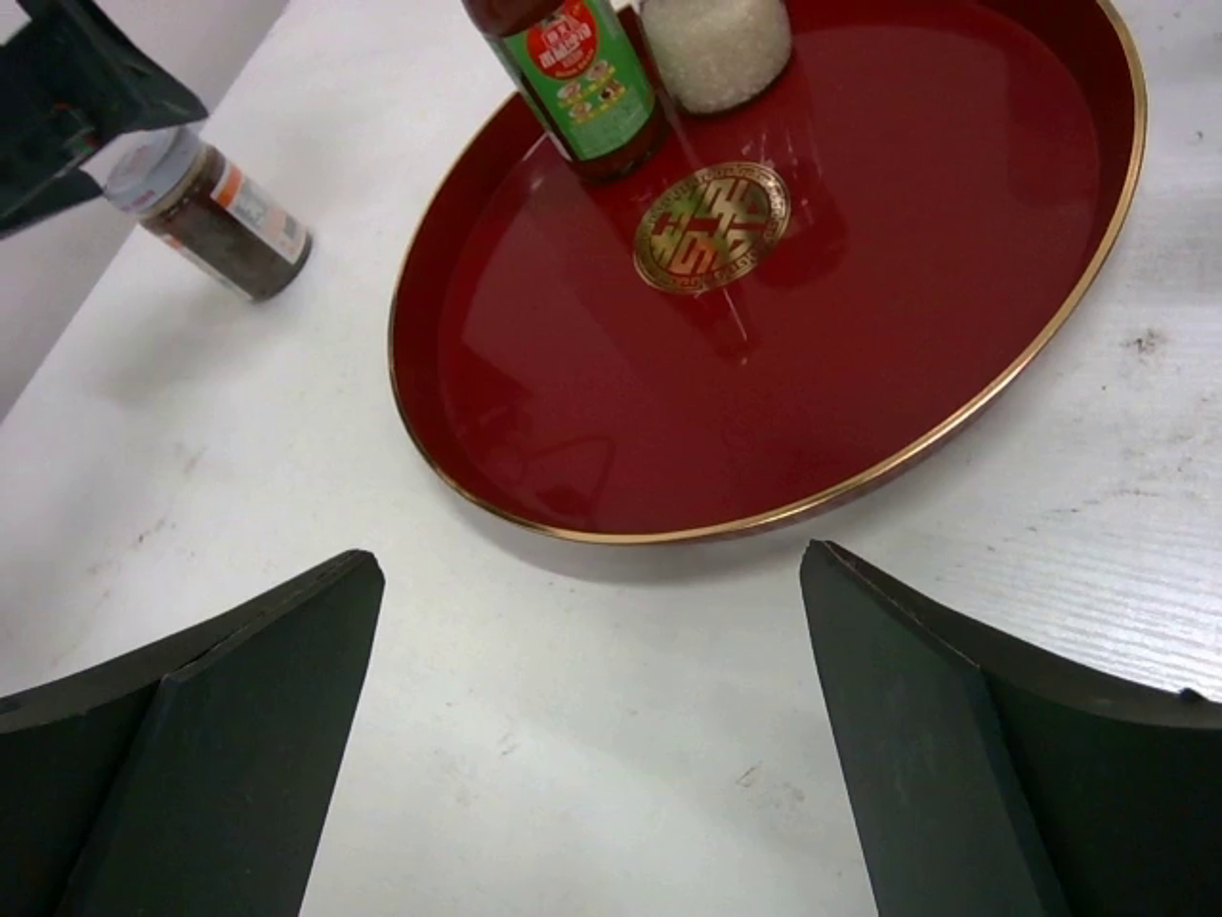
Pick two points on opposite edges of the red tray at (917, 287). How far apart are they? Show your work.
Physical size: about 27.8 cm
Edges: (398, 399), (1141, 139)
Apparent size = sqrt((1141 - 398)^2 + (399 - 139)^2) = 787 px
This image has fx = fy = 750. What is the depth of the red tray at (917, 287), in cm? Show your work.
Depth = focal length * physical size / apparent size = 750 * 27.8 / 787 = 26.5 cm
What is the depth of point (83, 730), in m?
0.067
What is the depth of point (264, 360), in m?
0.440
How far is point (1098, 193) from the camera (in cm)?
23.8
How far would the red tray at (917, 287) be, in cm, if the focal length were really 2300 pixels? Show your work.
Depth = focal length * physical size / apparent size = 2300 * 27.8 / 787 = 81.2 cm
